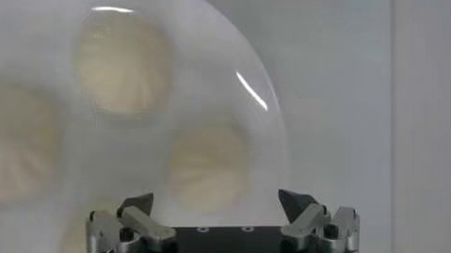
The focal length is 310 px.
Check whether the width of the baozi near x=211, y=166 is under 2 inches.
no

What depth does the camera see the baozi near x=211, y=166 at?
Along the camera's viewing axis, the baozi near x=211, y=166 is 29.6 centimeters out.

